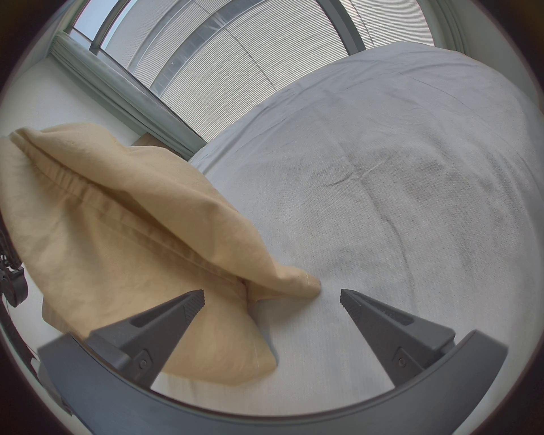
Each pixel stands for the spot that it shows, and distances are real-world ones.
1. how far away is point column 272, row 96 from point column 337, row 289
971 mm
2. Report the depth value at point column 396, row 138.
138 mm
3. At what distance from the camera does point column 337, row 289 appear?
113 mm
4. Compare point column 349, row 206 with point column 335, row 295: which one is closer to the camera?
point column 335, row 295
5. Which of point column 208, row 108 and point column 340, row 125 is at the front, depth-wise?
point column 340, row 125
